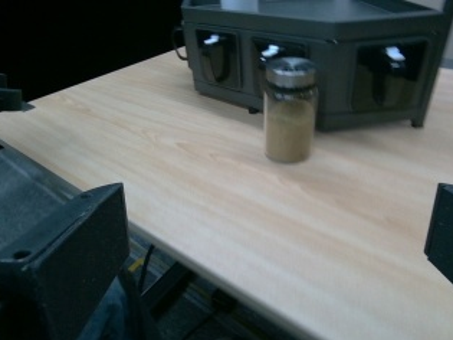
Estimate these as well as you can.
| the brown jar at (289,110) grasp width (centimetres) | 6 |
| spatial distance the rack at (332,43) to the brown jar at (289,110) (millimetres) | 90 |
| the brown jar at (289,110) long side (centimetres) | 12 |
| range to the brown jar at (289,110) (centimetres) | 34 |
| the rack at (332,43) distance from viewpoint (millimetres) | 348 |
